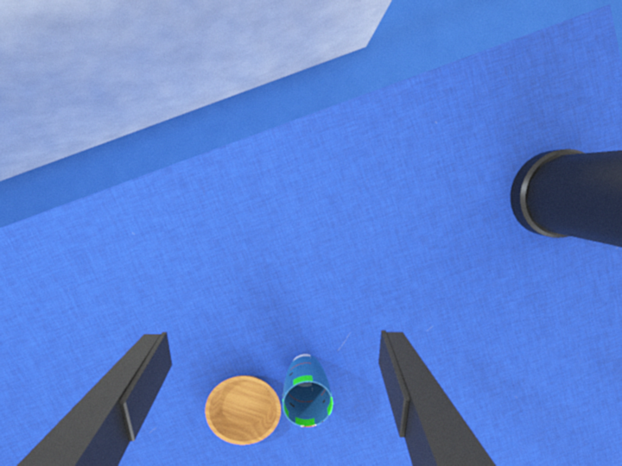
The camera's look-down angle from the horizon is 81°.
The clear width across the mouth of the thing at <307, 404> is 1.8 inches.
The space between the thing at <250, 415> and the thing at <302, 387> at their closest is 0.6 inches.
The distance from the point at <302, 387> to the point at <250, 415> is 2.6 inches.
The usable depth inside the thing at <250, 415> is 0.6 inches.
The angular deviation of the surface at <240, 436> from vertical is 26°.
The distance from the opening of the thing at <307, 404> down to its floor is 2.4 inches.
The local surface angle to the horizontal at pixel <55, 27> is 90°.
